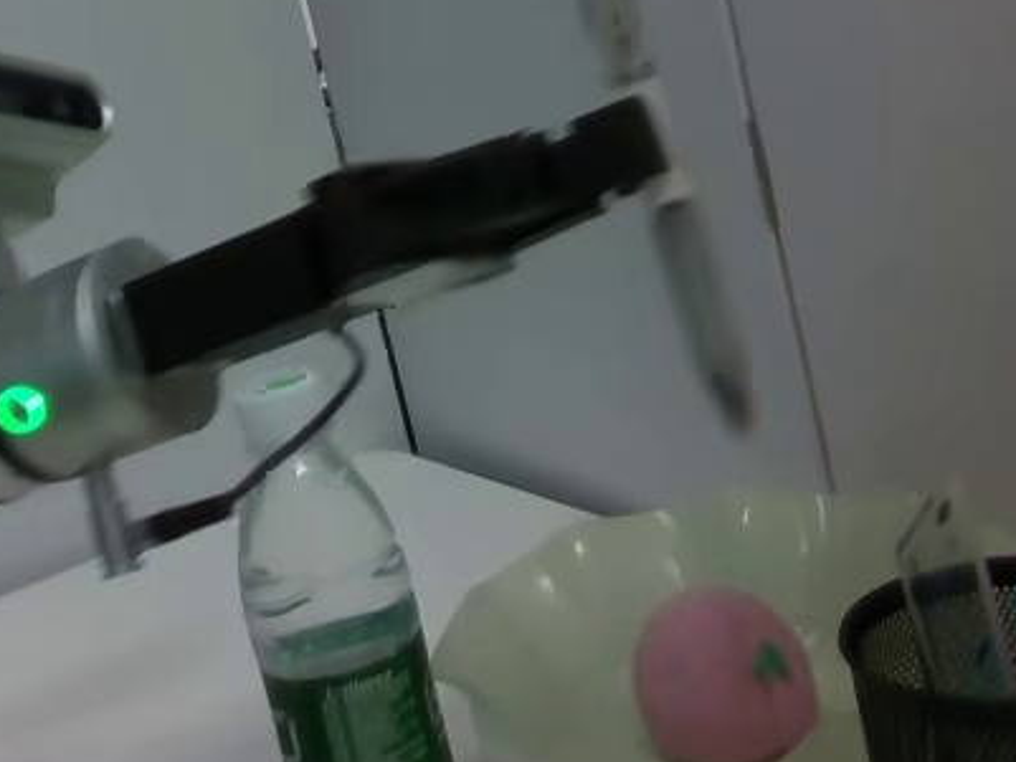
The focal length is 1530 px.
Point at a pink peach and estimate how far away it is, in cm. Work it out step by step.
Location: (715, 682)
Opposite edges: (634, 682), (812, 682)
Apparent size = 812 - 634 = 178 px
True size ≈ 6.2 cm
Depth = focal length × true size / apparent size = 1530 × 6.2 / 178 = 53.3 cm
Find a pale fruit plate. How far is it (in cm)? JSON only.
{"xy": [553, 613], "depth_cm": 61.4}
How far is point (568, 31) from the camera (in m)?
0.734
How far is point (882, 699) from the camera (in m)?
0.390
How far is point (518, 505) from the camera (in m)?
0.849
